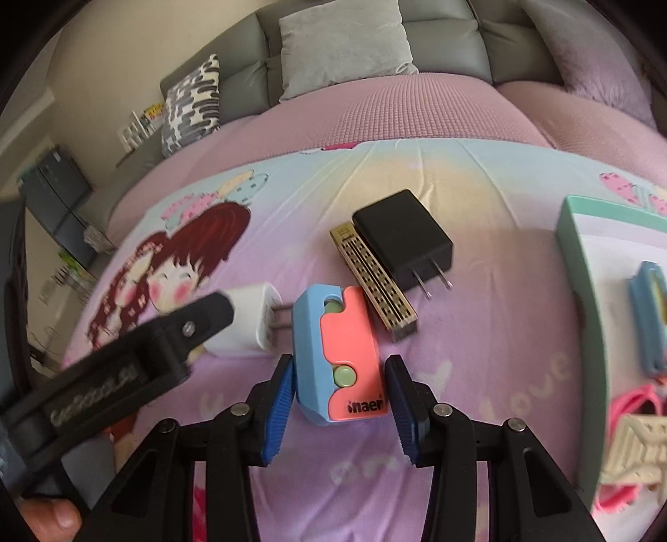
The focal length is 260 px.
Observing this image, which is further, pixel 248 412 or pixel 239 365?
pixel 239 365

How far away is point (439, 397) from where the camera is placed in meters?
0.106

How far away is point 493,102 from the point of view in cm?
28.6

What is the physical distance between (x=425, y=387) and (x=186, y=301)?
8.00 inches

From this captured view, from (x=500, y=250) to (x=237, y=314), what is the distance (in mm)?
162

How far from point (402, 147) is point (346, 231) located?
0.151 metres

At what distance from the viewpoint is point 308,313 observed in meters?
0.119

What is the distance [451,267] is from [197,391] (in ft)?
0.592

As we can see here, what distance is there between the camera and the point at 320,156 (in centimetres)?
26.7

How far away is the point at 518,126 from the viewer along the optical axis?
0.784 feet

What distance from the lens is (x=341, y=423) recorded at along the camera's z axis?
4.19 inches

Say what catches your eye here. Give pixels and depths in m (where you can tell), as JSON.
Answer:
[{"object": "gold patterned bar", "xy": [373, 284], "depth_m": 0.130}, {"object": "black charger", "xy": [402, 240], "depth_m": 0.131}, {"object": "teal-rimmed tray", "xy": [584, 292]}, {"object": "white plug adapter", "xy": [249, 324], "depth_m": 0.134}]

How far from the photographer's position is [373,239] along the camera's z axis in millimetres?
137

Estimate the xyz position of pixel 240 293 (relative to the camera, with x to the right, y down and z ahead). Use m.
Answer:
(-0.059, -0.001, 0.148)

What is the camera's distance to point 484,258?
0.134m

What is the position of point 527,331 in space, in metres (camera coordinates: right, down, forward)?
(0.097, 0.019, 0.104)

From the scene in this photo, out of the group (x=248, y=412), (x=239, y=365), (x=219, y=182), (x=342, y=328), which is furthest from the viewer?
(x=219, y=182)

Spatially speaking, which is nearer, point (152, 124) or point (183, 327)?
point (183, 327)
